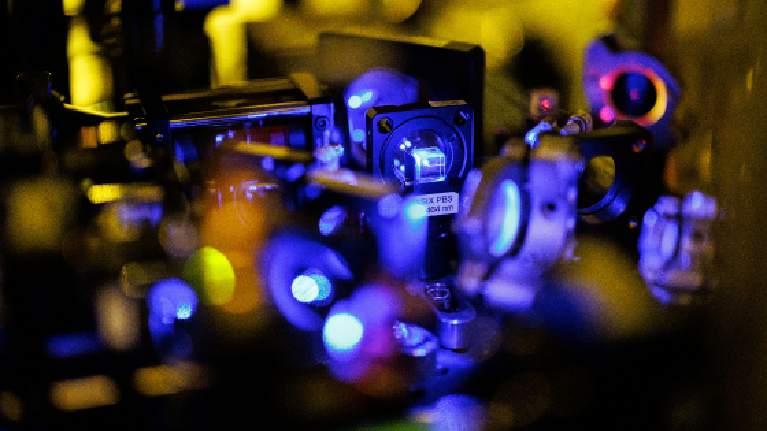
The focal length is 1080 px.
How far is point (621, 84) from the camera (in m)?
0.403
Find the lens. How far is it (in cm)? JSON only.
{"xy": [504, 218], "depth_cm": 32.1}
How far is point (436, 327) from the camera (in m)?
0.338
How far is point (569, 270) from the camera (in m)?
0.373
